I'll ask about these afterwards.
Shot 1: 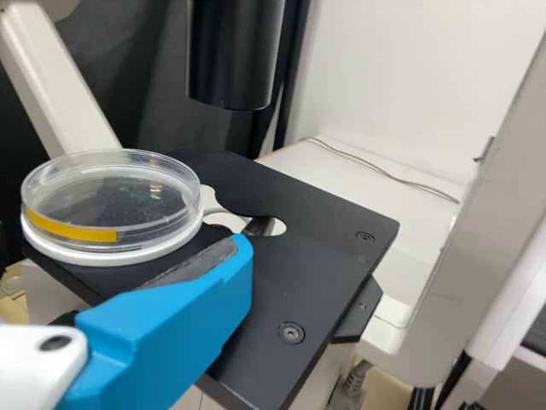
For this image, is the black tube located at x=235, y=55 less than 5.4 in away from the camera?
no

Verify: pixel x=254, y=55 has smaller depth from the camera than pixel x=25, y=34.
yes

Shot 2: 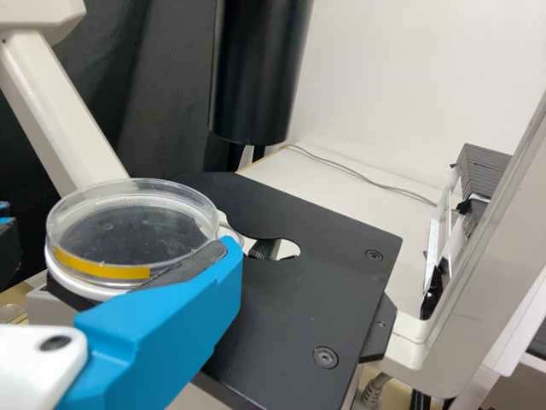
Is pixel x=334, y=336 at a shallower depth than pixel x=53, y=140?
yes

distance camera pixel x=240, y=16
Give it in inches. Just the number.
7.1

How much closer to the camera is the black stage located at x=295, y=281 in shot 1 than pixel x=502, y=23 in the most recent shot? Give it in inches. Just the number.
19.4

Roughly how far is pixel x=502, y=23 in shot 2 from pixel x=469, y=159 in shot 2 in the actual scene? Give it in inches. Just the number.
13.4

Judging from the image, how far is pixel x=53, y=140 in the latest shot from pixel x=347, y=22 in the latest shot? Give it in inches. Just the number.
28.7

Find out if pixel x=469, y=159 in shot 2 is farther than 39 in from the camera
no

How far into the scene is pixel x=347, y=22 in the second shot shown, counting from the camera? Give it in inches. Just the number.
32.8

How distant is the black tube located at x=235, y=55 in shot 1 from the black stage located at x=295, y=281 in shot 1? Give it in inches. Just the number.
4.7

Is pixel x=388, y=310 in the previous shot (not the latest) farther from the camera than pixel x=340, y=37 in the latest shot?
no

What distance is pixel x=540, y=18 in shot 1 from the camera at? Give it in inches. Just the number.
25.8

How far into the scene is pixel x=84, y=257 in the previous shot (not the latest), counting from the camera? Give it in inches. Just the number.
7.4

